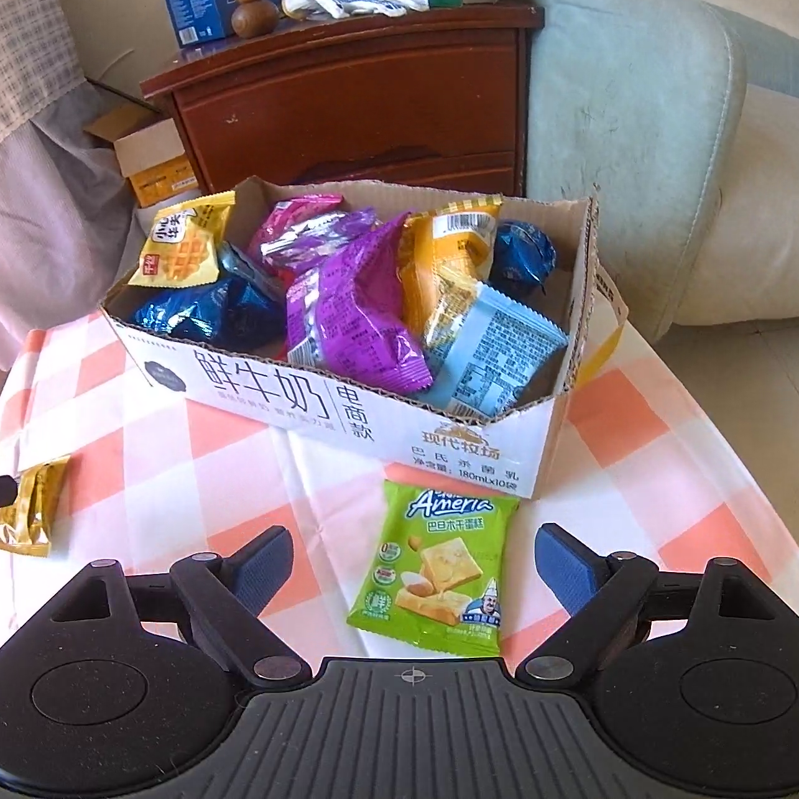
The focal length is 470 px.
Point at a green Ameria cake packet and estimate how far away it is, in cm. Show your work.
Pixel: (439, 572)
Edge pixels: (373, 562), (501, 578)
Size in pixels = √((501 - 373)² + (578 - 562)²) = 129 px
Real size ≈ 6.0 cm
Depth = focal length · real size / size in pixels = 470 · 6.0 / 129 = 21.9 cm
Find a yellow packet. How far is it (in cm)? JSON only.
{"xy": [32, 503], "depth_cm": 23.9}
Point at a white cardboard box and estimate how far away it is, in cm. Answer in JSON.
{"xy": [302, 395], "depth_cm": 22.5}
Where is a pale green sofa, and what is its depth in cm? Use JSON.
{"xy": [663, 146], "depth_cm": 30.5}
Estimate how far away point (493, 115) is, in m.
0.513
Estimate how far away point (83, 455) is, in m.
0.280
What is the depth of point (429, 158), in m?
0.556
